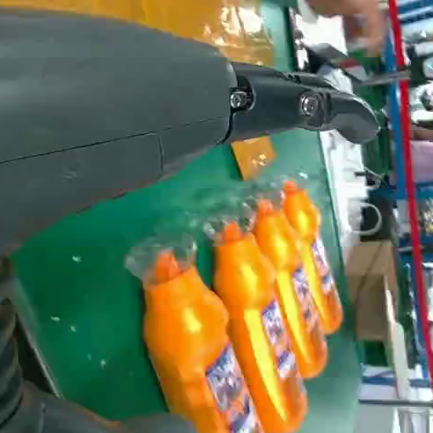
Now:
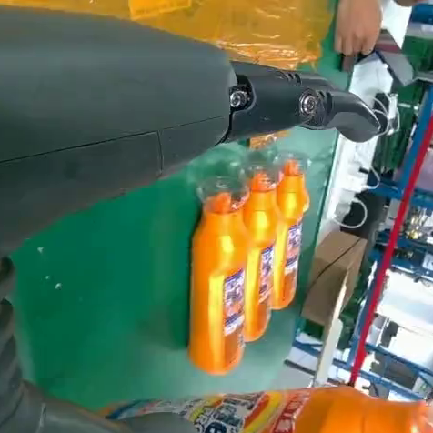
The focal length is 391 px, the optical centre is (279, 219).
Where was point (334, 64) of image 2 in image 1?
hidden
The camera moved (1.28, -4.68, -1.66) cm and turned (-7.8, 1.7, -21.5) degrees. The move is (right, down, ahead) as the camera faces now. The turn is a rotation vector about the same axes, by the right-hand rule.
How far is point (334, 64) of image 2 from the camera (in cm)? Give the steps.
Match in image 1: hidden, so can't triangulate
Depth ≈ 80.6 cm
